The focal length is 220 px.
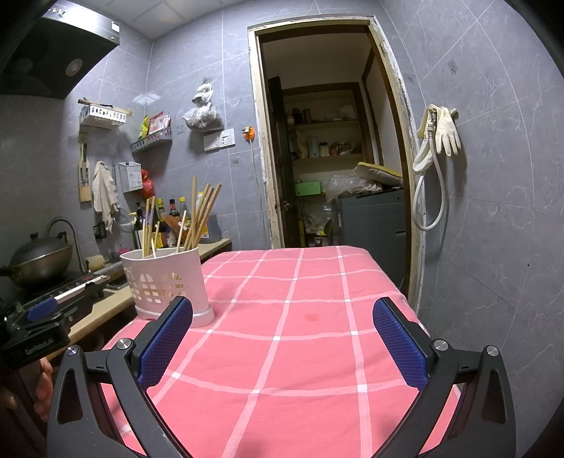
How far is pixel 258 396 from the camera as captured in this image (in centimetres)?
17.5

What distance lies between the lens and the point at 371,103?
1.731 m

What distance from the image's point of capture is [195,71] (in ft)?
3.061

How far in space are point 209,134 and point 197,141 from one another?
0.082 m

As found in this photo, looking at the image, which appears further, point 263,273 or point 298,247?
point 298,247

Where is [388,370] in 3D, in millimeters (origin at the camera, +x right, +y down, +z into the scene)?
(115, 143, 176)

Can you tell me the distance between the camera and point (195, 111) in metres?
0.905

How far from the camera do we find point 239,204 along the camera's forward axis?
1047mm

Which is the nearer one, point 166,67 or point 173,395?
point 173,395

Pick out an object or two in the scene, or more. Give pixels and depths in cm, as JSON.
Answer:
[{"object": "holder", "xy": [169, 282], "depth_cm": 31.3}, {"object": "hose", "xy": [433, 149], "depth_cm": 67.9}, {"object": "open doorway", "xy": [327, 147], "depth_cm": 213.0}]

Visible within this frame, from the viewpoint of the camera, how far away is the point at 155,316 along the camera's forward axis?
32.9cm

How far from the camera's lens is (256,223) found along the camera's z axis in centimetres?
105.4

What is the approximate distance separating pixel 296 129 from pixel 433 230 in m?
1.766

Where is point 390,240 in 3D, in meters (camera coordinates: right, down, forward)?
(0.726, 0.033, 1.302)

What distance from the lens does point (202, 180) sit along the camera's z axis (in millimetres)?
1054

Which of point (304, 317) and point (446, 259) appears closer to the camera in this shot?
point (304, 317)

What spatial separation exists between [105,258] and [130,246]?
0.191 metres

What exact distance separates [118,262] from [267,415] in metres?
0.997
